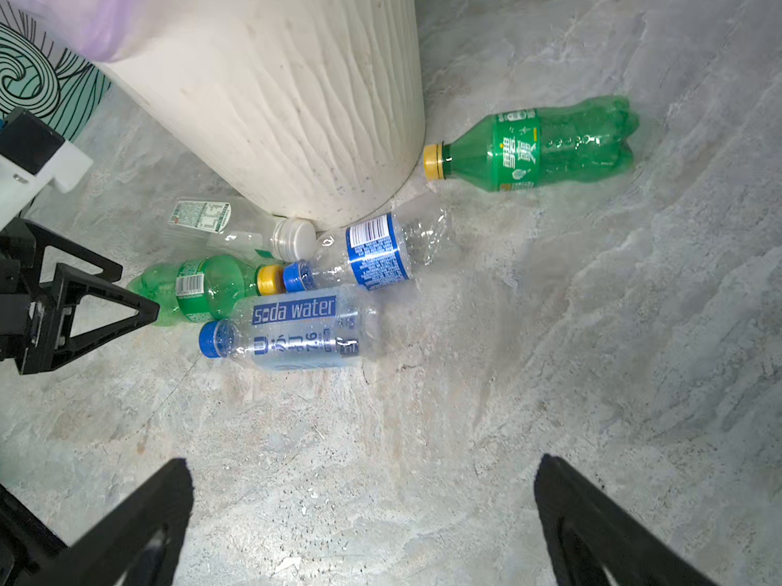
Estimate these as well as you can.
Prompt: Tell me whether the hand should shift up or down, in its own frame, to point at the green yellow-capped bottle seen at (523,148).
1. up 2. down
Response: 1

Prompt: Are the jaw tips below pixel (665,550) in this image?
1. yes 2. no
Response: 2

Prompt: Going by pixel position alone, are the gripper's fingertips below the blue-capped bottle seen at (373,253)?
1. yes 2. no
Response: 1

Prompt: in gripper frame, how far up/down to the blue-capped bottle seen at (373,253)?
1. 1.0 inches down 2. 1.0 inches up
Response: 1

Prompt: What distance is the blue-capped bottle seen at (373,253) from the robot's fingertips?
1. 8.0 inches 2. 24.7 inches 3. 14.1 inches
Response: 1

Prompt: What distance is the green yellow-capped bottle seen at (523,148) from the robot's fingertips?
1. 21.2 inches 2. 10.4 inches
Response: 2

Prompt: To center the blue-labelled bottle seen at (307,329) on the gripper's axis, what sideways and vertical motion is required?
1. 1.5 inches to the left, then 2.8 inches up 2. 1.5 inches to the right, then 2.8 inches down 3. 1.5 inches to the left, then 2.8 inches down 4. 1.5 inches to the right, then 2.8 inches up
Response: 3

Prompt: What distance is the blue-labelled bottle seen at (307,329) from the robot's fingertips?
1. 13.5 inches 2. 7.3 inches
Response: 2

